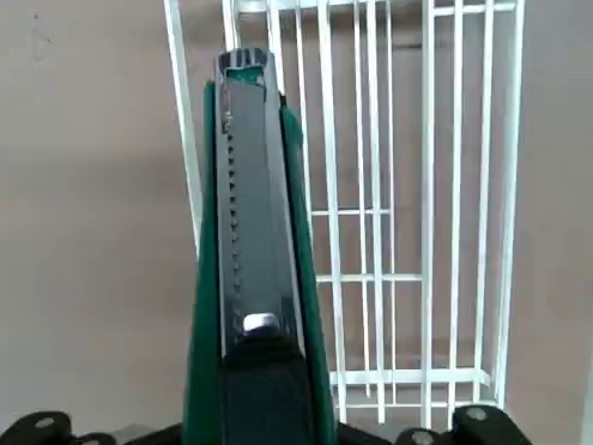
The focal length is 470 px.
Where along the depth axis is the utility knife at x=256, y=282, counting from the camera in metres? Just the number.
0.110
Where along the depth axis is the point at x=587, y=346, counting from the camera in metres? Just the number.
0.367
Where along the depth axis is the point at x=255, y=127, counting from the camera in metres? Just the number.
0.134
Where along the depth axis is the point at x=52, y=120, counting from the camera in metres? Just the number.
0.352
